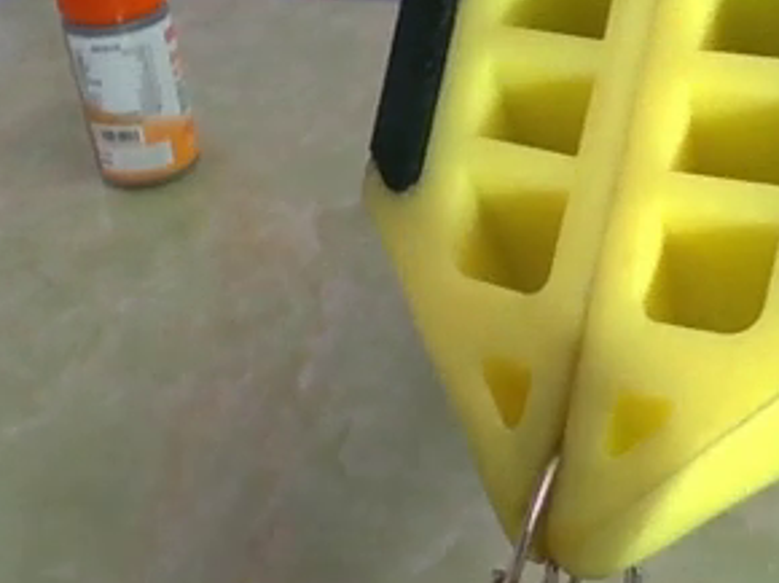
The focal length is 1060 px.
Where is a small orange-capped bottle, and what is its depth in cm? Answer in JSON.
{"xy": [114, 6], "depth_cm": 49.3}
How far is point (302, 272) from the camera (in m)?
0.47
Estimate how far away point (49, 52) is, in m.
0.72
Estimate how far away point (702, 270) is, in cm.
9.7
